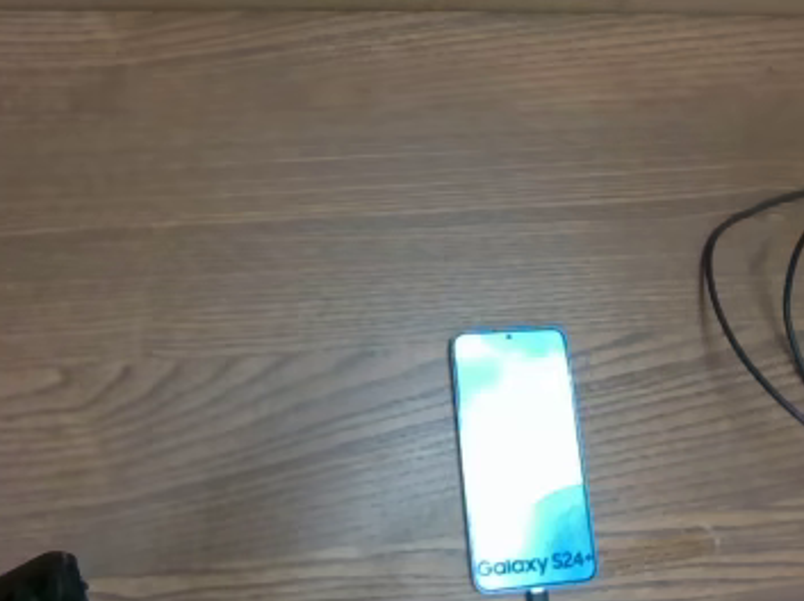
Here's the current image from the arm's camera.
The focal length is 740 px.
> What distance separates the phone from the camera in cm?
45.3 centimetres
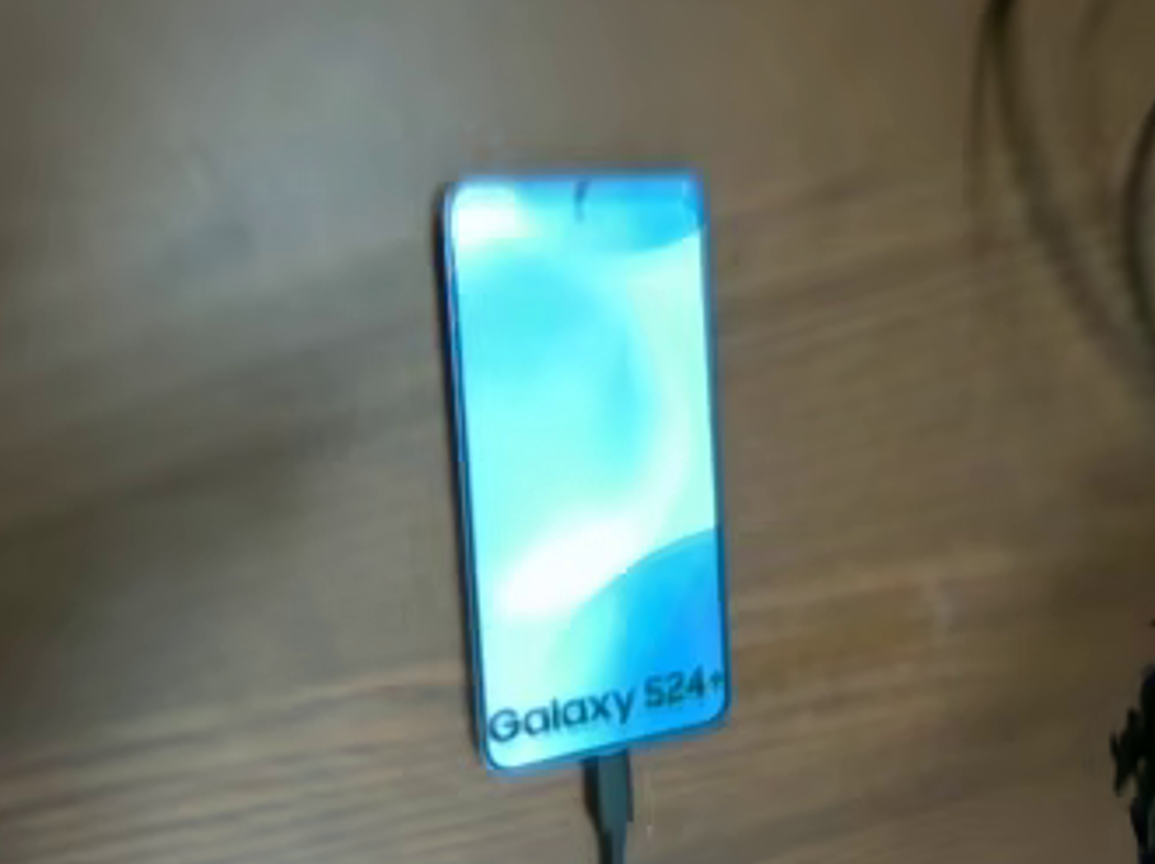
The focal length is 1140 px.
> What distance separates the phone from the camera in cm?
30.3 centimetres
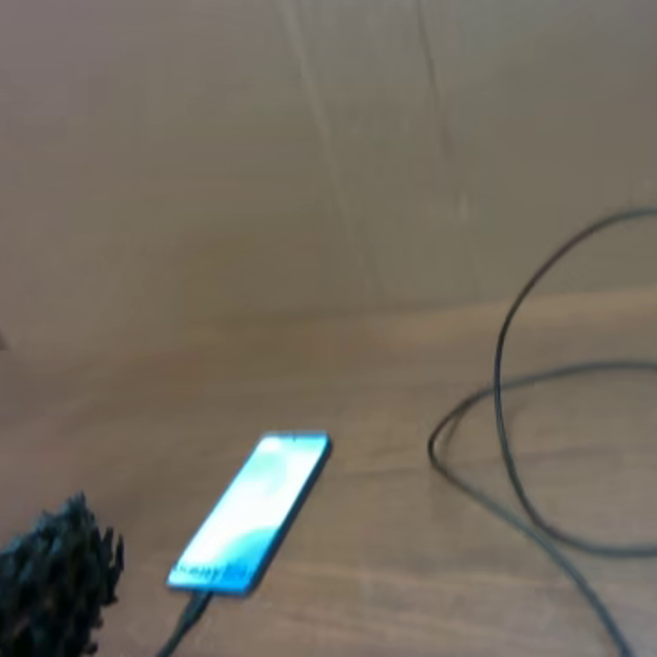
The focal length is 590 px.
> What distance separates the phone from the camera in cm?
42.7 centimetres
